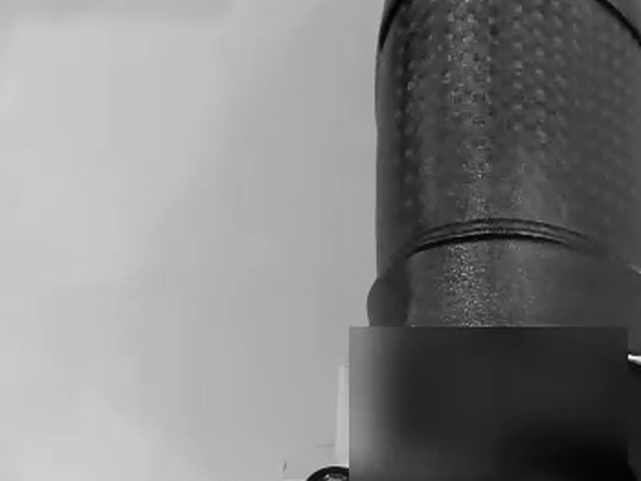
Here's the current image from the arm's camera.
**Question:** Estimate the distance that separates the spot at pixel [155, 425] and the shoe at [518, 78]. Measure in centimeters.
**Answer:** 21.8 centimetres

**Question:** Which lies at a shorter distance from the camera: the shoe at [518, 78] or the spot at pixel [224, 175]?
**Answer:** The shoe at [518, 78]

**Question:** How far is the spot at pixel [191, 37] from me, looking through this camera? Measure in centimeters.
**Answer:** 26.9 centimetres

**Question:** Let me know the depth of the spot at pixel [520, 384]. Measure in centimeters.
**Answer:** 11.0 centimetres

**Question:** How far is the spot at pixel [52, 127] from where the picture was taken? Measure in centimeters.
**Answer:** 29.3 centimetres

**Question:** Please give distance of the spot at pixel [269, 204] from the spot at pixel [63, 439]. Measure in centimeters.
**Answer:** 15.7 centimetres

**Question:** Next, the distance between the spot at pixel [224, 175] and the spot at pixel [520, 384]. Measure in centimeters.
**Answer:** 17.9 centimetres

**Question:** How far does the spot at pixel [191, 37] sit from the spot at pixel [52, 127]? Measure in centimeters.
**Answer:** 8.2 centimetres

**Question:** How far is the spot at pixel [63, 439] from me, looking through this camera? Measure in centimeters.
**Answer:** 29.8 centimetres

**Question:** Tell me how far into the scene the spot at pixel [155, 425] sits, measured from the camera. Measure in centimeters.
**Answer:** 28.1 centimetres

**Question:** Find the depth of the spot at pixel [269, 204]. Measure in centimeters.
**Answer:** 26.0 centimetres

